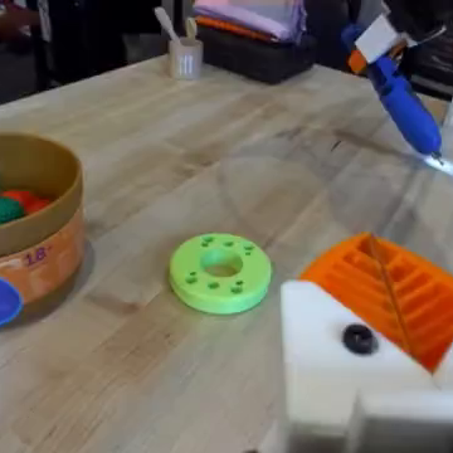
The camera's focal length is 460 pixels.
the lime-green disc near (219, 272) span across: 85 mm
